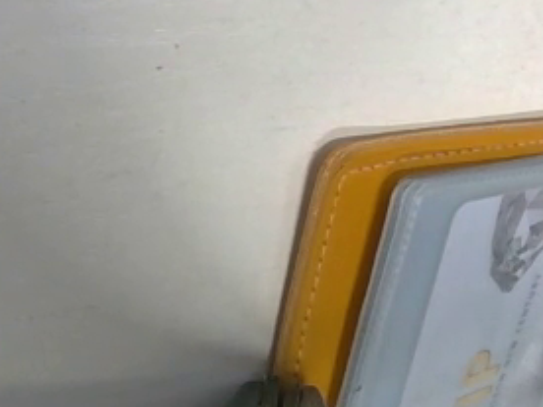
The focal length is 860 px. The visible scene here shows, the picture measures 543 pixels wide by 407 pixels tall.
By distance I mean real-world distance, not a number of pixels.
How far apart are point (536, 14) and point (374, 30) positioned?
1.46 inches

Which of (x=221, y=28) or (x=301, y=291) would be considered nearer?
(x=221, y=28)

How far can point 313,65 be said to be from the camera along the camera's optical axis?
12.3 cm

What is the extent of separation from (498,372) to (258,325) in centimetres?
6.5

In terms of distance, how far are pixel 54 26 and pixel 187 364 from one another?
0.058 meters

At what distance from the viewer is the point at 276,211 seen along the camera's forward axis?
131mm

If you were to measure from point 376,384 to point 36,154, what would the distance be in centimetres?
7.9

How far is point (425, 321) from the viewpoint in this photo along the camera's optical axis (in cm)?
15.3

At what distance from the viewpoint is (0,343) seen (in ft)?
0.364

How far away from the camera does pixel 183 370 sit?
134mm

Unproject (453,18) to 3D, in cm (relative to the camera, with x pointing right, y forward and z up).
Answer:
(2.9, 13.6, 2.9)

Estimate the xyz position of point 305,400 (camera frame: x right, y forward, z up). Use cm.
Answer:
(0.5, 12.8, -3.0)

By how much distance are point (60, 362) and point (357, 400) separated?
0.190ft

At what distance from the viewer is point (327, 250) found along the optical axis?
0.447 feet

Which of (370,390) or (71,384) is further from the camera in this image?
(370,390)

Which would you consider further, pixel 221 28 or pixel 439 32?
pixel 439 32

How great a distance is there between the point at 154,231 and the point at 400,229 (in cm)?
4.3

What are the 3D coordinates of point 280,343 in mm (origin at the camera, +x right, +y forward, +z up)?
(2, 143, -24)

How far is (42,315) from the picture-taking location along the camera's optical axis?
113 millimetres

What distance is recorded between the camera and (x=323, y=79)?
0.125 m

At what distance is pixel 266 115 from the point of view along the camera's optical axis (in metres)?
0.122
